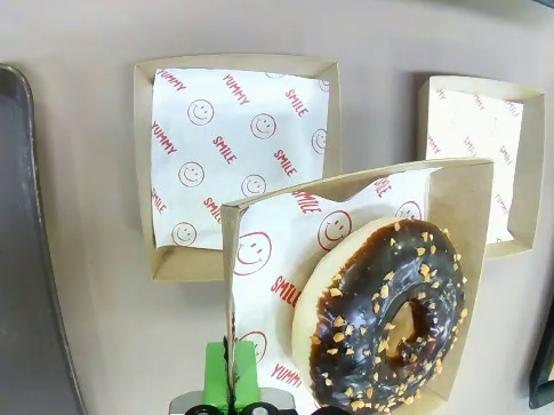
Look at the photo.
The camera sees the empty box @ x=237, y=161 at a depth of 296 mm.
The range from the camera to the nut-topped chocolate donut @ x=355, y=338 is 154 mm.
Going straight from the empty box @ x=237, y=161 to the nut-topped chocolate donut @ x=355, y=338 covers 175 mm.
